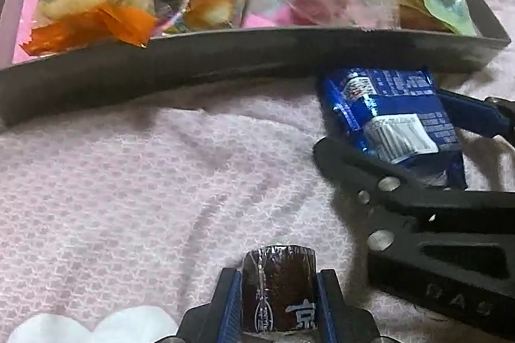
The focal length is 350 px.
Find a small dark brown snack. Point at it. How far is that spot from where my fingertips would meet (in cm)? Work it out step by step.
Where the fingertips would meet: pixel (281, 280), depth ≈ 13.1 cm
Small dark brown snack: pixel (277, 275), depth ≈ 10.8 cm
Forward = object depth - fingertip depth = 10.8 - 13.1 = -2.3 cm
Right of the fingertips ≈ -0.1 cm
Down from the fingertips ≈ -0.8 cm
Distance = sqrt(forward^2 + right^2 + down^2) = sqrt((-2.3)^2 + (-0.1)^2 + (-0.8)^2) = 2.4 cm
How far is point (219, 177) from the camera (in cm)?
13.5
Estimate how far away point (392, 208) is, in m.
0.111
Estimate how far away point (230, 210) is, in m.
0.132
